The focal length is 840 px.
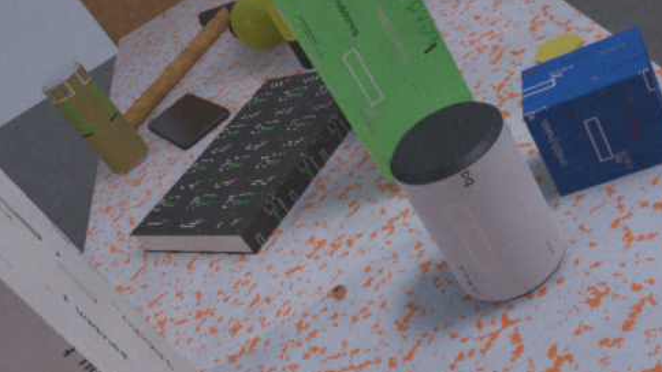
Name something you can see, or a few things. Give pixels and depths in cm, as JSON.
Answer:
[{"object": "can", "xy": [95, 118], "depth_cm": 100.9}, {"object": "book", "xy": [249, 171], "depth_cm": 81.1}, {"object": "box", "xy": [369, 38], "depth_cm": 63.3}]

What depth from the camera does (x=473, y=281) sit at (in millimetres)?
516

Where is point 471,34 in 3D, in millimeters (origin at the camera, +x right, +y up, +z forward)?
(141, 152, 848)

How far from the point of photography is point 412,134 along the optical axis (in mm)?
515

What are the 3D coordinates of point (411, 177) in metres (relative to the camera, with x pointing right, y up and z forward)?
(0.046, 0.005, 0.481)

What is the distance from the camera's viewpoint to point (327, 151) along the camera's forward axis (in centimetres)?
80.0

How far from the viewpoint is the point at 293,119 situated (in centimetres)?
85.1

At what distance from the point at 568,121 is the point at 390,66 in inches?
6.35

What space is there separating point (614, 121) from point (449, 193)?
137 millimetres

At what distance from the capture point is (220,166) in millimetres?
856

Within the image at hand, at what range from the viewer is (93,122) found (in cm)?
101.0

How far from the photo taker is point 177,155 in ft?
3.314

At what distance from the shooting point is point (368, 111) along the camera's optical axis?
64.9cm
